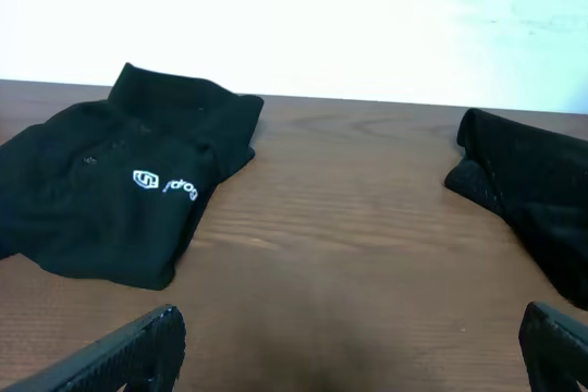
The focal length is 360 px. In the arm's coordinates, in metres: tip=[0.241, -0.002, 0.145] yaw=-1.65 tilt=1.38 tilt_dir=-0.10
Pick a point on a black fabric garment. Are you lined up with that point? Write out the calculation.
Black fabric garment: pixel (109, 173)
Spot straight below the gripper: below the picture
Gap right in the picture ≈ -0.209 m
Gap up in the picture ≈ 0.215 m
Picture right, in the arm's axes = (cos(yaw), sin(yaw)) = (cos(-1.65), sin(-1.65)) = (-0.079, -0.997)
Picture up, in the arm's axes = (-sin(yaw), cos(yaw)) = (0.997, -0.079)
Move = gap right × picture right + gap up × picture up = -0.209 × (-0.079, -0.997) + 0.215 × (0.997, -0.079) = (0.231, 0.191) m
New position = tip + move = (0.241, -0.002) + (0.231, 0.191) = (0.472, 0.189) m
Length of the move = √(0.231² + 0.191²) = 0.300 m
Lined up (within 0.02 m)? 0.300 ≥ 0.02, so no
